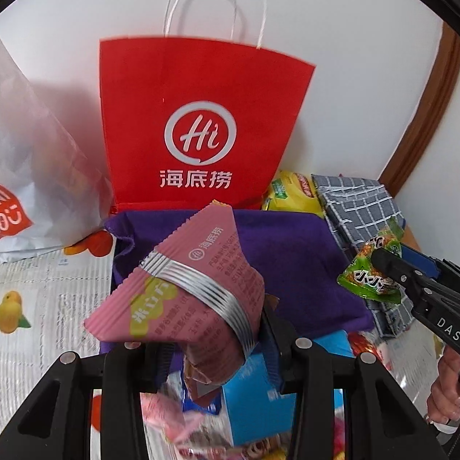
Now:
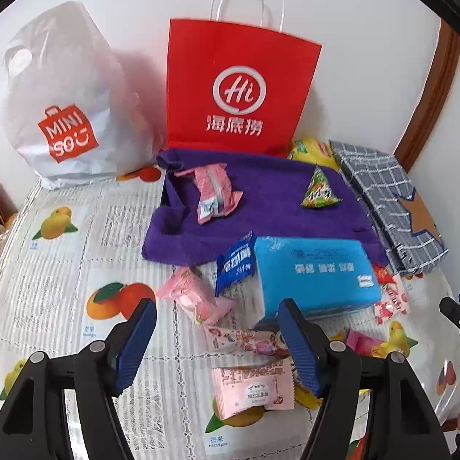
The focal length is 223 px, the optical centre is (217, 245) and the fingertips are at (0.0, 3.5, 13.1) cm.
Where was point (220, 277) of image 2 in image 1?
[186, 389]
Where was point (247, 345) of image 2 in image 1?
out of view
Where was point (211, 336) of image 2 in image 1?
[181, 458]
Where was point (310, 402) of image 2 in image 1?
out of view
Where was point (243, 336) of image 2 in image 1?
[214, 453]
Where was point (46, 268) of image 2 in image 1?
[10, 369]
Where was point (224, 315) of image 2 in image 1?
[194, 430]
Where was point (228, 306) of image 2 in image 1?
[198, 421]
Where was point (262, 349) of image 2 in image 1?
out of view
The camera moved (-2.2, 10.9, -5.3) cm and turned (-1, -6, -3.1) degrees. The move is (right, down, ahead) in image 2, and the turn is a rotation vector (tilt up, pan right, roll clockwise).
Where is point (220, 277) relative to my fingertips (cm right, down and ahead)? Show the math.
Match in image 1: (186, 389)
Lens distortion: too large to triangulate
Estimated depth ≈ 24.1 cm
Right of the camera = (x − centre x) × depth / focal length = (220 − 217) × 24.1 / 223 = 0.3 cm
Down from the camera = (y − centre y) × depth / focal length = (277 − 245) × 24.1 / 223 = 3.5 cm
From the fingertips = (right, down, depth) − fingertips = (0.3, 3.5, 24.1) − (0.0, 3.5, 13.1) = (0.3, 0.0, 11.0) cm
Between the fingers? no
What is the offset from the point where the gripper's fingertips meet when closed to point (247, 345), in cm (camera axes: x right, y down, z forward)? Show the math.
Match in image 1: out of view, so can't triangulate
Estimated depth ≈ 18.9 cm
Right of the camera ≈ 2.8 cm
Down from the camera ≈ 9.2 cm
From the fingertips = (right, down, depth) − fingertips = (2.8, 9.2, 18.9) − (0.0, 3.5, 13.1) = (2.8, 5.7, 5.8) cm
Between the fingers? no
